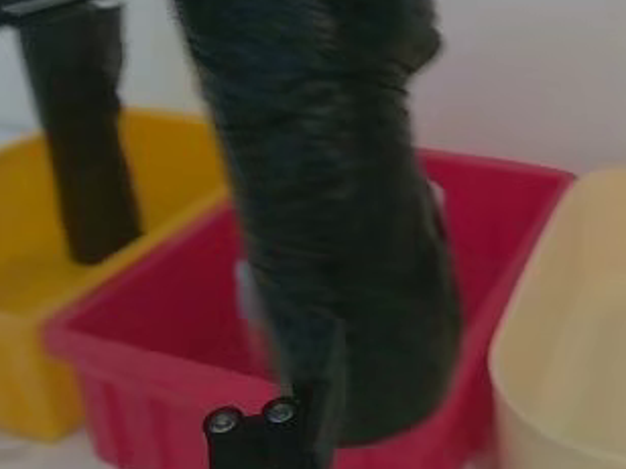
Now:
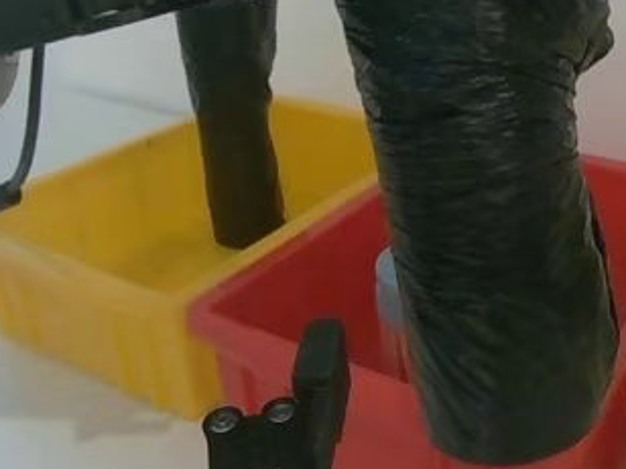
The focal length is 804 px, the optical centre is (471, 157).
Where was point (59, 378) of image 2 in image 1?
out of view
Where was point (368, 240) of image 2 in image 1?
[227, 245]
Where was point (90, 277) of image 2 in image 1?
out of view
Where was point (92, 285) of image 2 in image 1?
out of view
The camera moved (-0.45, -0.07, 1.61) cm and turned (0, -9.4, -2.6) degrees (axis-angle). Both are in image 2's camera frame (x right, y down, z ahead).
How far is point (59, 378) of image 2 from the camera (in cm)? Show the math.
Same point in image 1: out of view, so can't triangulate
Estimated depth ~ 39.8 cm
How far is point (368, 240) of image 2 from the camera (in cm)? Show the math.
Same point in image 1: (227, 245)
Lens distortion: small
With the camera's turn undone = (227, 245) rotated by (0, 9.4, 2.6) degrees = (362, 234)
Disparity in x = 362 - 368 = -6 px, too small to triangulate
Estimated depth ~ 42.7 cm
